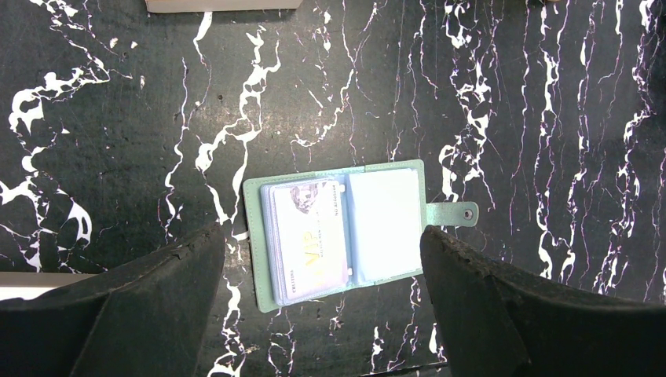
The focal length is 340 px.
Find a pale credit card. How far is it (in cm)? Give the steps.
Pixel: (309, 206)
Endpoints: (306, 183), (316, 294)
Span in the image = sqrt((316 - 306)^2 + (294 - 183)^2) = 111 px
Actual span: about 8.9 cm
Depth = focal length * actual span / span in the image = 340 * 8.9 / 111 = 27.3 cm
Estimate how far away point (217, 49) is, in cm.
24.3
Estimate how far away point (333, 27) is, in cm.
27.4
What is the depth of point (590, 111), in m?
0.40
